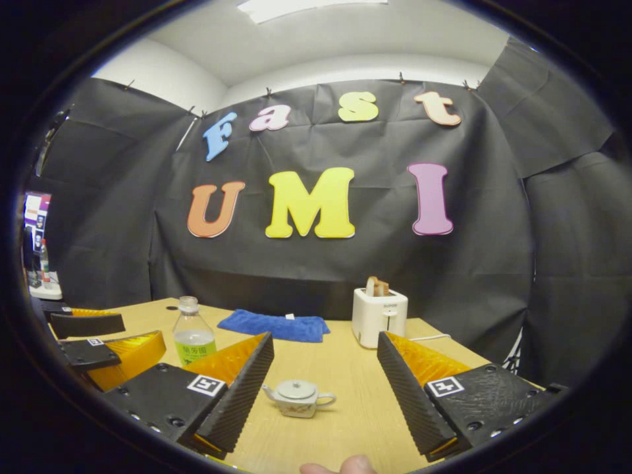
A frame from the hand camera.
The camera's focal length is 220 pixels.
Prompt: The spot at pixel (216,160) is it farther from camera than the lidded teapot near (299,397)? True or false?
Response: True.

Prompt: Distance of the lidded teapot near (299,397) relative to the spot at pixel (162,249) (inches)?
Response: I'd say 44.2 inches.

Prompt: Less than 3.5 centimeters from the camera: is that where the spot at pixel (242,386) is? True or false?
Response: False.

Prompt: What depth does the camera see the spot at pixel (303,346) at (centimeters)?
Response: Close to 49.7 centimeters.

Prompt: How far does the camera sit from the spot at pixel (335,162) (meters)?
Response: It's about 0.815 meters away.

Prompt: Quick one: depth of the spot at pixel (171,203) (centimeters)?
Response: I'd say 96.3 centimeters.

